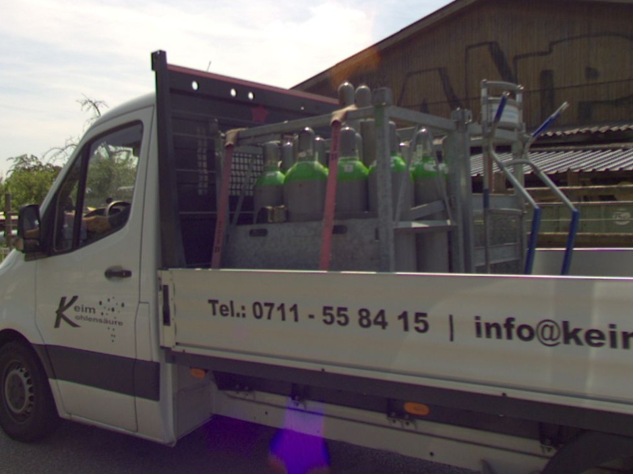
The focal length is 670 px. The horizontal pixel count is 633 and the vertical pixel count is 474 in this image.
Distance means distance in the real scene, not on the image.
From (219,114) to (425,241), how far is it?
121cm

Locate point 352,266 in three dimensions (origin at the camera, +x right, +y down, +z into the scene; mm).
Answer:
(145, 120, 2865)

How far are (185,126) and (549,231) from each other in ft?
6.14

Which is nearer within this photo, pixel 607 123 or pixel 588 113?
pixel 607 123

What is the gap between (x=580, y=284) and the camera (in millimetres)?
2264

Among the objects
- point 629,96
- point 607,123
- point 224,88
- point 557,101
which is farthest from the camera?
point 224,88

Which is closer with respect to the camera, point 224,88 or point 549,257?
point 549,257

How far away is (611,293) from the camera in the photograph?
2.21 m

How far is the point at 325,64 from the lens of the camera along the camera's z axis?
3.10 metres

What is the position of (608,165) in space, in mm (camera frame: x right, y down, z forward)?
(1102, -267, 2697)

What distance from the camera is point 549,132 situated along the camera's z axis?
2.62 metres

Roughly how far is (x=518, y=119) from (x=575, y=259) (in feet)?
2.68

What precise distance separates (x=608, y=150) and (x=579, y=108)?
0.19 meters

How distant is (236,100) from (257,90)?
0.15m

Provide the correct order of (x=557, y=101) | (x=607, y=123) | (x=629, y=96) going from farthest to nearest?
(x=629, y=96), (x=557, y=101), (x=607, y=123)

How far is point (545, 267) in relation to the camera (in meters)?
2.51

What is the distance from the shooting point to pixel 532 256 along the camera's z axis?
2.67 meters

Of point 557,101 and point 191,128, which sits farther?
point 191,128

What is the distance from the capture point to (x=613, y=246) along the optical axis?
98.8 inches

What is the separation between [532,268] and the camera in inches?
105

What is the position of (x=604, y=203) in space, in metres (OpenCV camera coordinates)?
(1.08, -0.13, 2.69)

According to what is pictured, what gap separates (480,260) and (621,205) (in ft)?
1.76

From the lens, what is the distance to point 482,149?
324 cm
